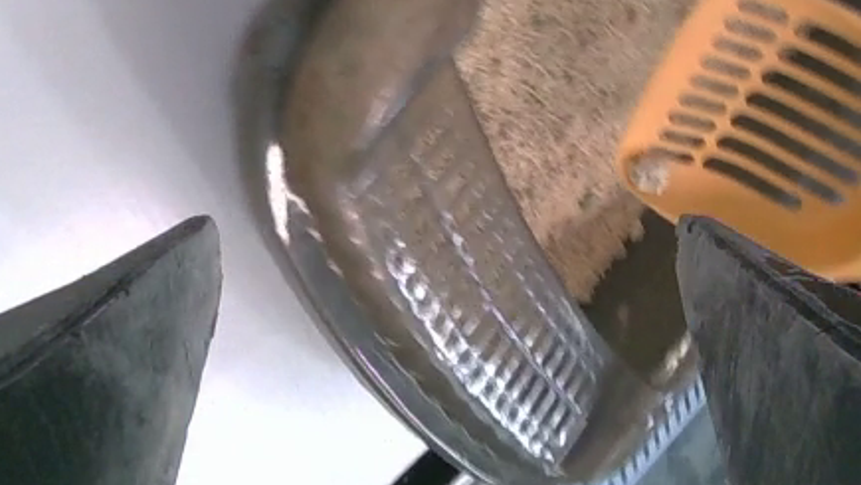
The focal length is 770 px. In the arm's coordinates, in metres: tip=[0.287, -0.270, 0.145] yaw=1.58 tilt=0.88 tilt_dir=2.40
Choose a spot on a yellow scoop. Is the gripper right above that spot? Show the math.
Yellow scoop: pixel (794, 123)
Where the gripper would land: (291, 161)
Gap right in the picture ≈ 0.203 m
Gap up in the picture ≈ -0.020 m, after correcting for the viewing angle (in raw pixels, the point is above the landing spot)
Picture right, in the arm's axes = (cos(yaw), sin(yaw)) = (cos(1.58), sin(1.58)) = (-0.009, 1.000)
Picture up, in the arm's axes = (-sin(yaw), cos(yaw)) = (-1.000, -0.009)
Move = gap right * picture right + gap up * picture up = 0.203 * (-0.009, 1.000) + (-0.020) * (-1.000, -0.009) = (0.018, 0.203) m
New position = tip + move = (0.287, -0.270) + (0.018, 0.203) = (0.305, -0.067) m
Length of the move = sqrt(0.018^2 + 0.203^2) = 0.204 m
Lined up (within 0.02 m)? 0.204 >= 0.02, so no
